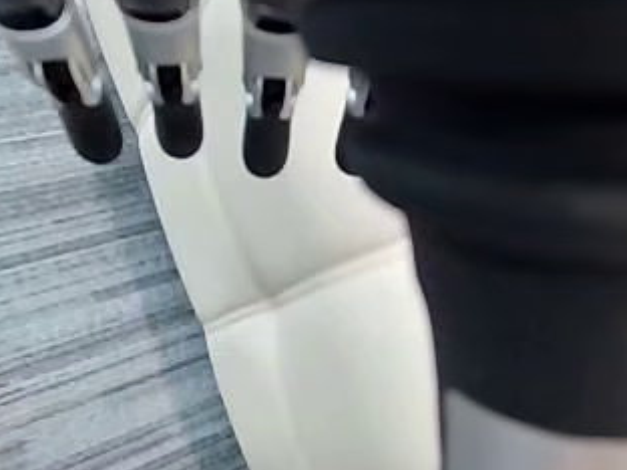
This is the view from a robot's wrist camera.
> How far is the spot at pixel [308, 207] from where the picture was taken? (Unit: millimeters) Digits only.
331
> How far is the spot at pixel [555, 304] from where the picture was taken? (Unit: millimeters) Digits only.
60
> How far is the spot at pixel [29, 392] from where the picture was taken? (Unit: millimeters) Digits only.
513
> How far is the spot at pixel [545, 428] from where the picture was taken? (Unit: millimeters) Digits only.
66
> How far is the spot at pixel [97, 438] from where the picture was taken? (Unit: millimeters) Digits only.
535
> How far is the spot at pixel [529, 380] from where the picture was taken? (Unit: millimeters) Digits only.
65
